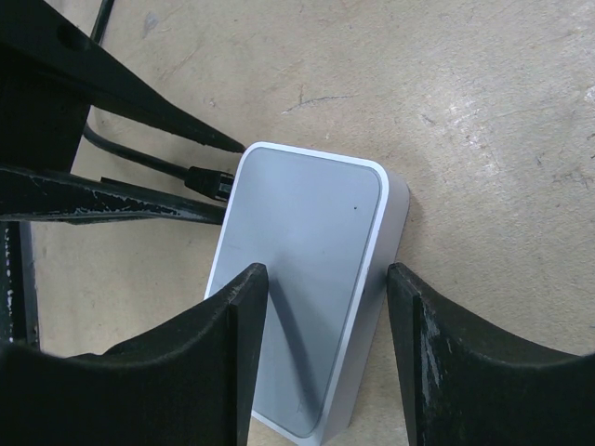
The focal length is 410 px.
the spot at <54, 88> z distance from camera: 16.6 cm.
line length the spot at <284, 295> to the spot at <533, 360>: 9.4 cm.
foreground pick, the spot at <284, 295> vs the spot at <249, 19>: The spot at <284, 295>.
greater camera distance (the spot at <326, 139>, the spot at <528, 72>): The spot at <326, 139>.
